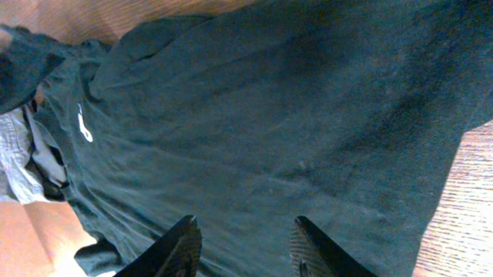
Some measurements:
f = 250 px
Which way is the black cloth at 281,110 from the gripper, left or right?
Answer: right
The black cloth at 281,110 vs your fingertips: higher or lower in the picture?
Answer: higher
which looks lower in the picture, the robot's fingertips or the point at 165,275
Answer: the point at 165,275
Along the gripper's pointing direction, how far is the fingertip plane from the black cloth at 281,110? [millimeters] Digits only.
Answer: 83
